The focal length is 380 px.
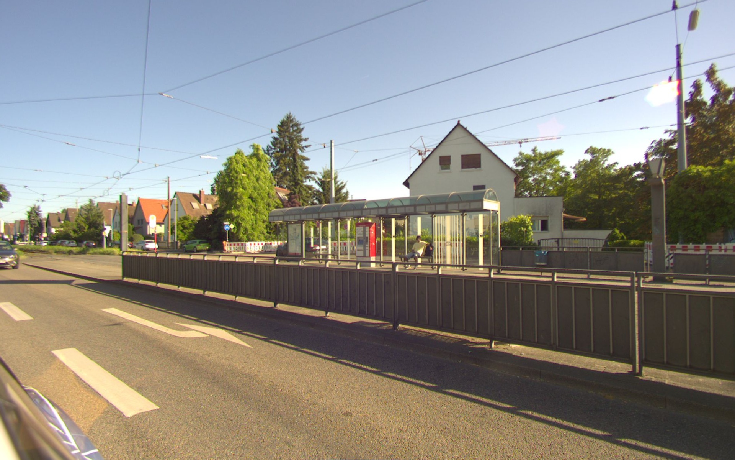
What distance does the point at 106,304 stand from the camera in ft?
27.9

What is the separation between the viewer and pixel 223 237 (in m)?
47.9

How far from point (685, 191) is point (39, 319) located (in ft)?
76.9

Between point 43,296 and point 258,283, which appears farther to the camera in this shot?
point 43,296

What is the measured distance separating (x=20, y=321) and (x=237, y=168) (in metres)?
38.7

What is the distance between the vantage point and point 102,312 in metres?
7.64

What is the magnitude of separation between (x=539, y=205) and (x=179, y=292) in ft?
100

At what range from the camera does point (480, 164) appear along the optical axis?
34302mm

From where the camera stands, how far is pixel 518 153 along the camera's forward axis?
5518 cm

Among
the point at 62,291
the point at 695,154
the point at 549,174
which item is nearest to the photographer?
the point at 62,291

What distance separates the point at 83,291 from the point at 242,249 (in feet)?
108

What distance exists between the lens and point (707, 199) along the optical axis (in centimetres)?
1702

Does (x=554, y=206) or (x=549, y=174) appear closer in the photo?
(x=554, y=206)

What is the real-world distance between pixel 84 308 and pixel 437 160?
31.1 metres

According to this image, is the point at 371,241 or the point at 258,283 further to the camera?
the point at 371,241

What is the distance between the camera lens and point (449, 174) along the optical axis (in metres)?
35.0

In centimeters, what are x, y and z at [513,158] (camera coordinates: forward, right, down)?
(5455, 2163, -971)

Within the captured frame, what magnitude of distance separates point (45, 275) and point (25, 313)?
11528mm

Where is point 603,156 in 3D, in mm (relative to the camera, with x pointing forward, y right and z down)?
(41093, 26029, -7550)

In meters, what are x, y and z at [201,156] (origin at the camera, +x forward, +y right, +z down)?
(34.63, -14.50, -6.34)

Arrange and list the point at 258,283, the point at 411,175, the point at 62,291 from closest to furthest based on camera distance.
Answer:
the point at 258,283
the point at 62,291
the point at 411,175

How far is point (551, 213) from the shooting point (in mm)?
32436

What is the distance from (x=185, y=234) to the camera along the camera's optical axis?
5257 cm
